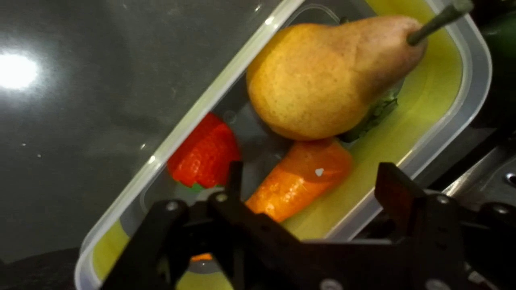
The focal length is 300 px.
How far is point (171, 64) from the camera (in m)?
0.188
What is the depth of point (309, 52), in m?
0.141
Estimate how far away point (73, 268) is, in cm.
22.5
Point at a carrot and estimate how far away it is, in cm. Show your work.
Position in the image: (299, 181)
Endpoints: (280, 162), (318, 197)
Apparent size = √((318 - 280)² + (197 - 162)²) = 52 px
Physical size ≈ 3.3 cm
Depth = focal length × physical size / apparent size = 300 × 3.3 / 52 = 19.0 cm
